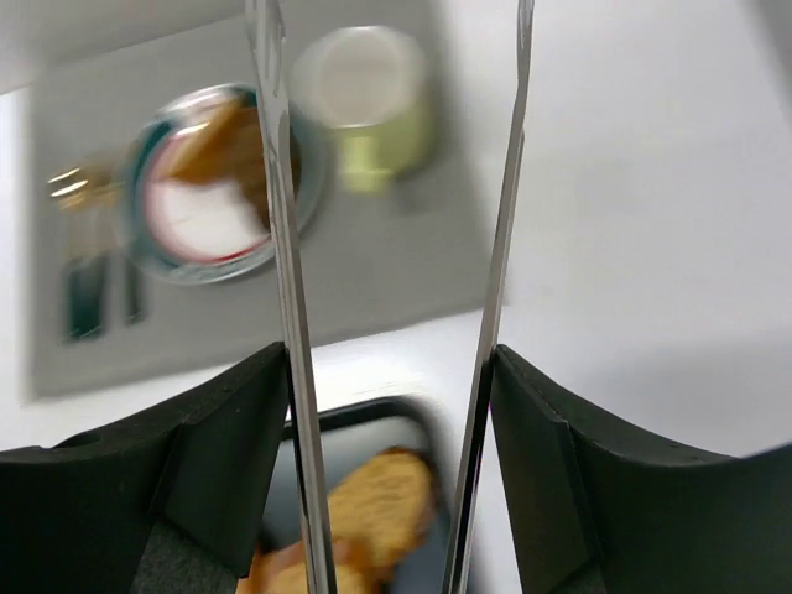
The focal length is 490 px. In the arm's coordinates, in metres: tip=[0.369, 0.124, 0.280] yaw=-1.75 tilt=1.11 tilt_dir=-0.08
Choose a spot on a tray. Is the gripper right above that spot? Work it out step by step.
Tray: at (375, 426)
Spot straight below the gripper: (469, 388)
Error right in the image ≈ -0.079 m
Error up in the image ≈ -0.031 m
Image right, in the arm's axes = (cos(yaw), sin(yaw)) = (cos(-1.75), sin(-1.75)) = (-0.178, -0.984)
Image up, in the arm's axes = (-sin(yaw), cos(yaw)) = (0.984, -0.178)
Move = error right × image right + error up × image up = -0.079 × (-0.178, -0.984) + (-0.031) × (0.984, -0.178) = (-0.016, 0.083) m
Goal = tip + move = (0.369, 0.124) + (-0.016, 0.083) = (0.353, 0.207) m
Length of the move = √((-0.016)² + 0.083²) = 0.085 m
Lined up (within 0.02 m)? 0.085 ≥ 0.02, so no
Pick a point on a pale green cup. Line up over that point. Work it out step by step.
Pale green cup: at (361, 79)
Spot straight below the gripper: (469, 388)
Error right in the image ≈ -0.063 m
Error up in the image ≈ 0.219 m
Image right, in the arm's axes = (cos(yaw), sin(yaw)) = (cos(-1.75), sin(-1.75)) = (-0.178, -0.984)
Image up, in the arm's axes = (-sin(yaw), cos(yaw)) = (0.984, -0.178)
Move = error right × image right + error up × image up = -0.063 × (-0.178, -0.984) + 0.219 × (0.984, -0.178) = (0.227, 0.023) m
Goal = tip + move = (0.369, 0.124) + (0.227, 0.023) = (0.596, 0.147) m
Length of the move = √(0.227² + 0.023²) = 0.228 m
Lined up already (within 0.02 m)? 0.228 ≥ 0.02, so no
